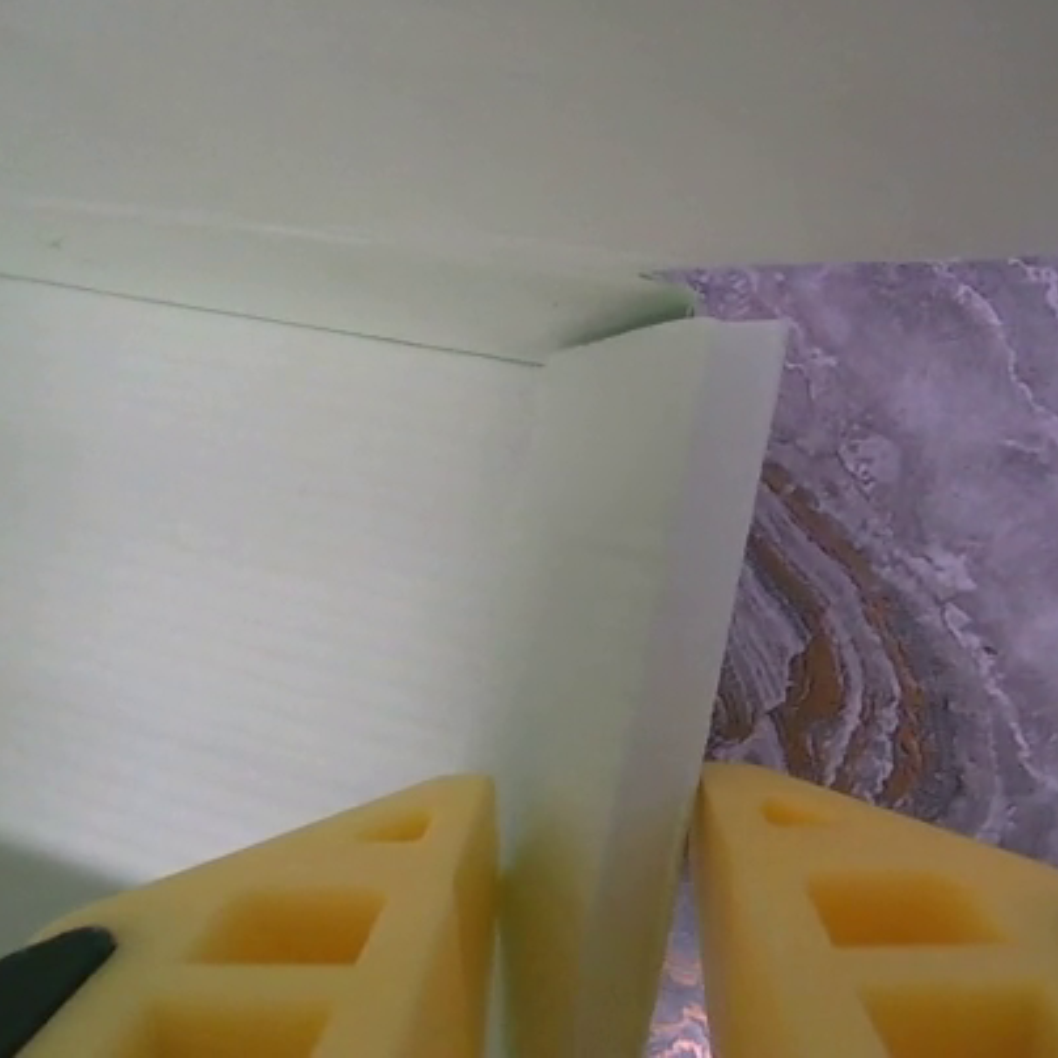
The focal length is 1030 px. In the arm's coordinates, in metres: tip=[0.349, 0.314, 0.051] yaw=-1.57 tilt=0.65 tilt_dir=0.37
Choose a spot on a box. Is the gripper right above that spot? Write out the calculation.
Box: at (244, 454)
Where the gripper would land: (593, 817)
Gap right in the picture ≈ -0.053 m
Gap up in the picture ≈ 0.039 m
Picture right, in the arm's axes = (cos(yaw), sin(yaw)) = (cos(-1.57), sin(-1.57)) = (0.001, -1.000)
Picture up, in the arm's axes = (-sin(yaw), cos(yaw)) = (1.000, 0.001)
Move = gap right × picture right + gap up × picture up = -0.053 × (0.001, -1.000) + 0.039 × (1.000, 0.001) = (0.039, 0.053) m
New position = tip + move = (0.349, 0.314) + (0.039, 0.053) = (0.388, 0.367) m
Distance to move = √(0.039² + 0.053²) = 0.066 m
Lined up (within 0.02 m)? 0.066 ≥ 0.02, so no
